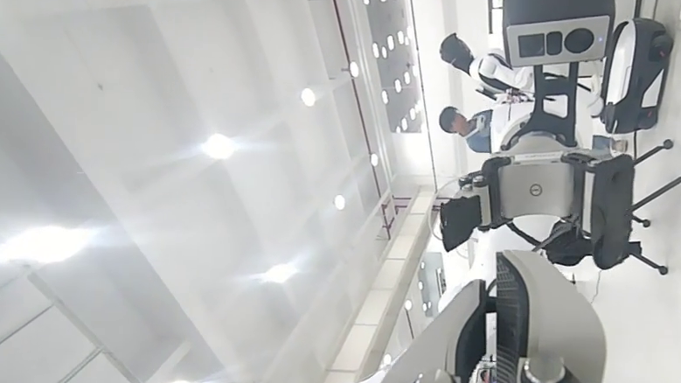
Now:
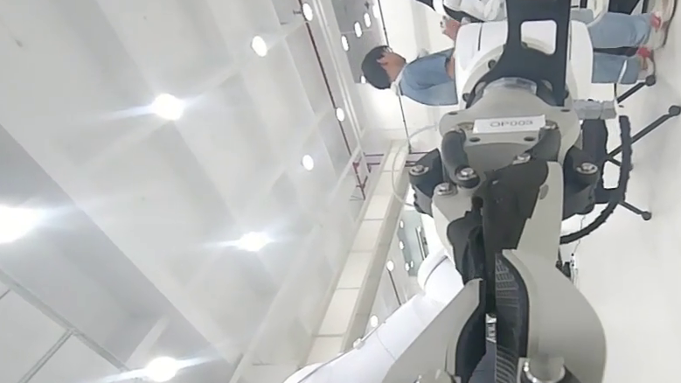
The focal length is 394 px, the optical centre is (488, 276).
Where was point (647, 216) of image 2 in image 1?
[664, 271]
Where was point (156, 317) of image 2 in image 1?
[180, 341]
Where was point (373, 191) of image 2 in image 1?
[398, 232]
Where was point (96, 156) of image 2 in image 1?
[152, 187]
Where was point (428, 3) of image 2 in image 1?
[465, 70]
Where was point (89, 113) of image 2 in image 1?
[152, 149]
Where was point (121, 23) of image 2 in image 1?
[191, 74]
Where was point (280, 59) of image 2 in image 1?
[325, 108]
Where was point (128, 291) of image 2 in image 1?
[160, 313]
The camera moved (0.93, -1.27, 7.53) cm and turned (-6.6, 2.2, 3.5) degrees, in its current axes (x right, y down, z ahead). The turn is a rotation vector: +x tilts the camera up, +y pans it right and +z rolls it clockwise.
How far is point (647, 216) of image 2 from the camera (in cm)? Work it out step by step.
Match in image 1: (664, 271)
Lens distortion: small
With the camera's turn undone = (664, 271) rotated by (6.6, -2.2, -3.5) degrees = (646, 216)
Parallax in x = 646 - 647 = -1 px, too small to triangulate
Depth ≈ 240.4 cm
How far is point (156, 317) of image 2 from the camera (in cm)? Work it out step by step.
Match in image 1: (180, 341)
Lens distortion: small
With the camera's turn undone = (180, 341) rotated by (6.6, -2.2, -3.5) degrees = (163, 316)
Parallax in x = 163 - 156 = 7 px, too small to triangulate
Depth ≈ 375.6 cm
